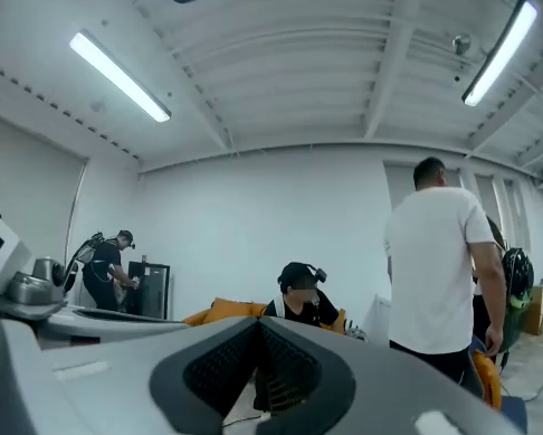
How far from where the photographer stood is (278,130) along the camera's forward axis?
2.110 meters

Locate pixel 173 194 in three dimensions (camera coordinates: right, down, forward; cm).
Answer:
(-153.7, -39.8, 241.4)

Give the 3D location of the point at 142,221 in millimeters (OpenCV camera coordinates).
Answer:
(-2192, 32, 2411)

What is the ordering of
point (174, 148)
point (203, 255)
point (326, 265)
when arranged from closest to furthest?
point (326, 265) < point (203, 255) < point (174, 148)

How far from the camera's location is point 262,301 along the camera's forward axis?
177.5 cm

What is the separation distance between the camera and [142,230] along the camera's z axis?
7.760ft

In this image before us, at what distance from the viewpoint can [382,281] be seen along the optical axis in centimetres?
160.2

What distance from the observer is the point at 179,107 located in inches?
65.70

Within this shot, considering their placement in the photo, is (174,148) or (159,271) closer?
(159,271)

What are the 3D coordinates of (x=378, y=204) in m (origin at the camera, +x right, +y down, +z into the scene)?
(1.260, -0.178, 1.827)

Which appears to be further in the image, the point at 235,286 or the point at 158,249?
the point at 158,249

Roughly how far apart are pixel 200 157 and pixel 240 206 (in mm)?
1040

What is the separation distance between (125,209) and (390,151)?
4.142 m

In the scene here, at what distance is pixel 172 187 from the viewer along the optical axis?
2.455 metres

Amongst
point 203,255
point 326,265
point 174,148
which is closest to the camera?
point 326,265

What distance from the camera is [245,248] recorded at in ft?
6.499

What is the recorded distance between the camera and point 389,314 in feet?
4.188

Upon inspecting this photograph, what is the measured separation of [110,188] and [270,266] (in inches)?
110.41

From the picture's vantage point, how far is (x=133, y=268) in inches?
72.00

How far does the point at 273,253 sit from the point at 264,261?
140 millimetres

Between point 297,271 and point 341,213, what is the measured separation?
120.4 cm

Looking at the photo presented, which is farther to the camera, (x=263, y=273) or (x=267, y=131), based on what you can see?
(x=267, y=131)

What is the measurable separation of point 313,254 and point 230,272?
39.75 inches
